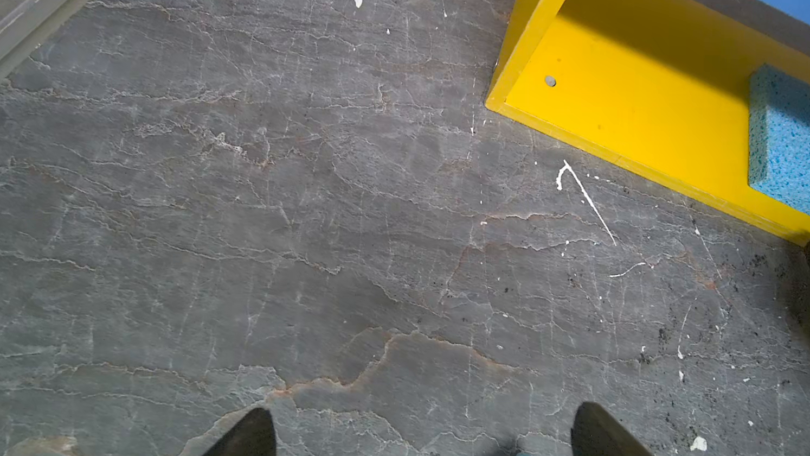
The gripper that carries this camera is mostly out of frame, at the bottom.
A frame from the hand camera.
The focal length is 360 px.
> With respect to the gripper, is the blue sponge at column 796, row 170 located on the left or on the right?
right
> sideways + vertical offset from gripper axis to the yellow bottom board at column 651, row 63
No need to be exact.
20 centimeters right / 6 centimeters up
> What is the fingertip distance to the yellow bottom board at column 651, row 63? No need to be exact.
34 centimeters
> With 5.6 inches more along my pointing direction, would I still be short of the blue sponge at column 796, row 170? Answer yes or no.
yes
